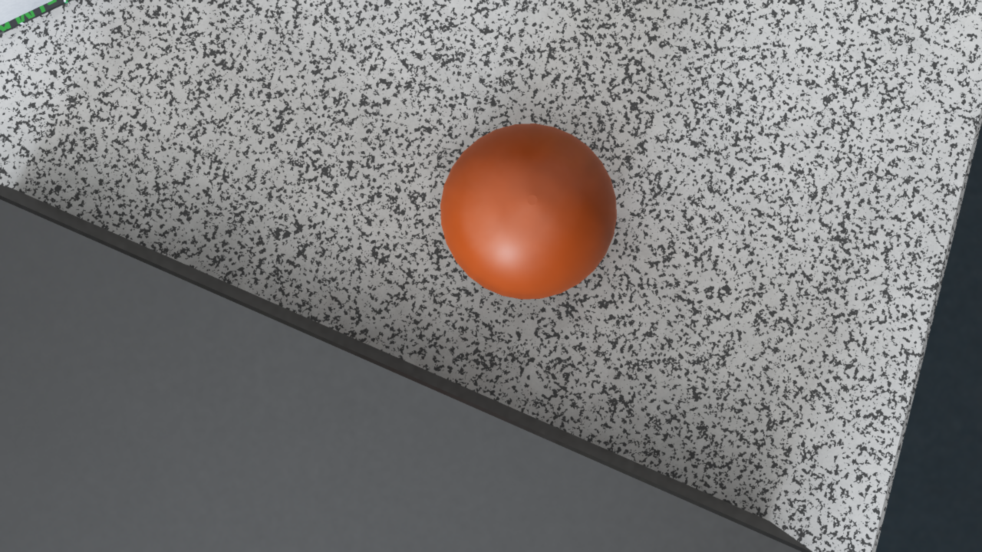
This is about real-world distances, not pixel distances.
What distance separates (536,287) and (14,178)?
155 millimetres

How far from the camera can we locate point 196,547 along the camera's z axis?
0.703 feet

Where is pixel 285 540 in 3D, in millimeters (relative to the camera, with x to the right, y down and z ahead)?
(-49, 63, 214)

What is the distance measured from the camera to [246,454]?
21.5 centimetres

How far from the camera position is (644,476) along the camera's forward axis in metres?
0.222

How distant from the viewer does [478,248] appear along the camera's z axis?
0.217 m

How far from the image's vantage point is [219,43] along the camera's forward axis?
0.850 ft

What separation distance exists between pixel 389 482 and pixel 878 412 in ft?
0.459

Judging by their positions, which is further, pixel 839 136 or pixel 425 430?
pixel 839 136

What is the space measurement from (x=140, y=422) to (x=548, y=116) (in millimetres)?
136

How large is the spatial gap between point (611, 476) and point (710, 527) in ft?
0.087

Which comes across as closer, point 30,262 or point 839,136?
point 30,262

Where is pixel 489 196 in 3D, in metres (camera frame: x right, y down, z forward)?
(0.000, -0.019, 0.213)

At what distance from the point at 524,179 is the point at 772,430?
4.18 inches

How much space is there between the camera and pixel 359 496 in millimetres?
215

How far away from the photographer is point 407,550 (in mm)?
214

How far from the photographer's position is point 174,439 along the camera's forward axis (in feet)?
0.707

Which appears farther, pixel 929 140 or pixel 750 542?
pixel 929 140

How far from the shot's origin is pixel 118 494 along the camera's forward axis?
8.46 inches

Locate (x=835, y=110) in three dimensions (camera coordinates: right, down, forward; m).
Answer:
(0.099, -0.048, 0.258)

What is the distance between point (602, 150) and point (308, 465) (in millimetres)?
119
